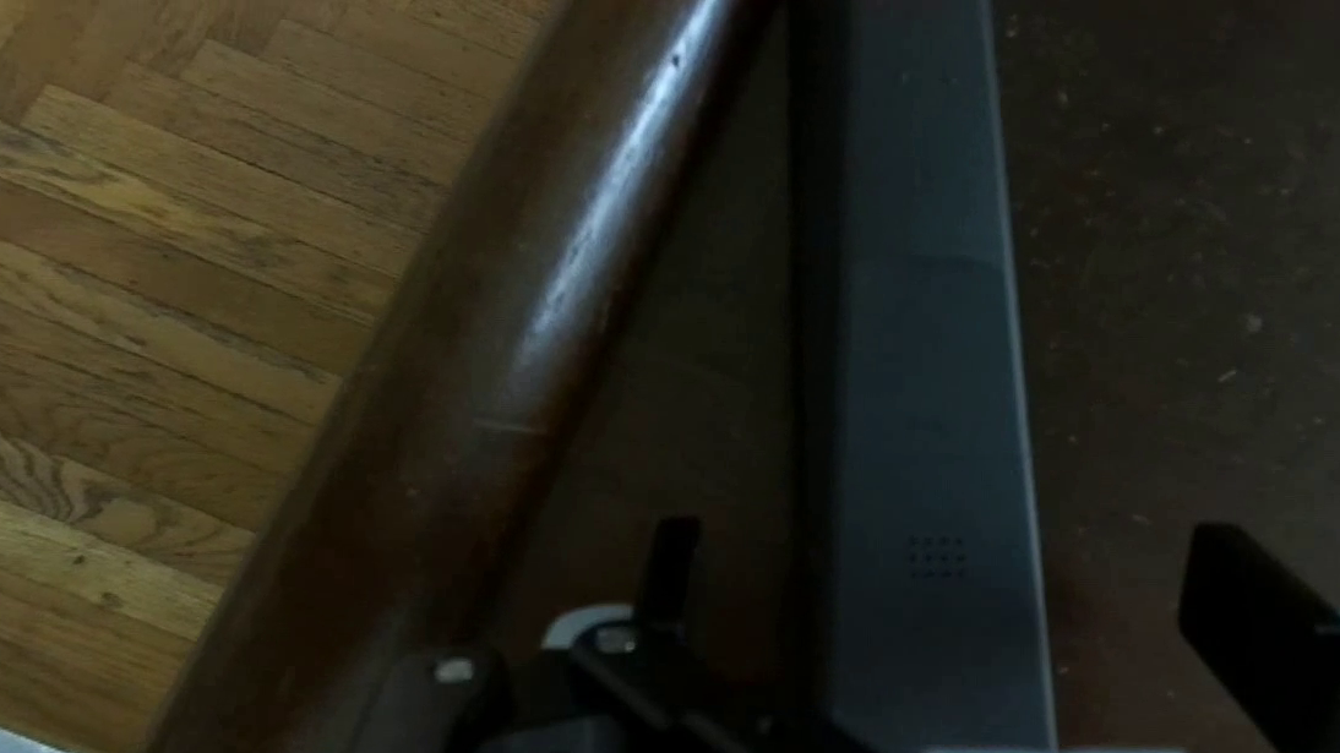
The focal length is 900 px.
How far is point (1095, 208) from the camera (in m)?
0.205
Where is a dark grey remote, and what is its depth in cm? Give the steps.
Location: (932, 404)
Edge pixels: (796, 385), (1023, 367)
Size in the image = √((1023 − 796)² + (385 − 367)²) = 228 px
True size ≈ 4.4 cm
Distance = focal length × true size / size in the image = 900 × 4.4 / 228 = 17.4 cm
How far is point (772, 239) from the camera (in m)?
0.195
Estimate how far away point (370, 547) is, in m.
0.152
